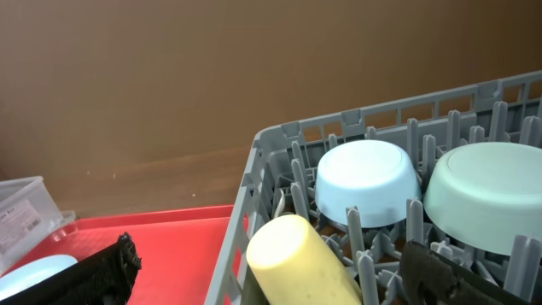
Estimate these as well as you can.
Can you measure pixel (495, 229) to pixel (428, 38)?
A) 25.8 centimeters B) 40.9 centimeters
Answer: B
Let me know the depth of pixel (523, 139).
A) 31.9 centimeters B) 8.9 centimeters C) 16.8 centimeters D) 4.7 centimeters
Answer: A
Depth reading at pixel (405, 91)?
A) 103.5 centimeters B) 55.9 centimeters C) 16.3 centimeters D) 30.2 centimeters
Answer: B
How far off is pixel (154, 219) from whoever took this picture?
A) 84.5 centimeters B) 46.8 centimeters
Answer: B
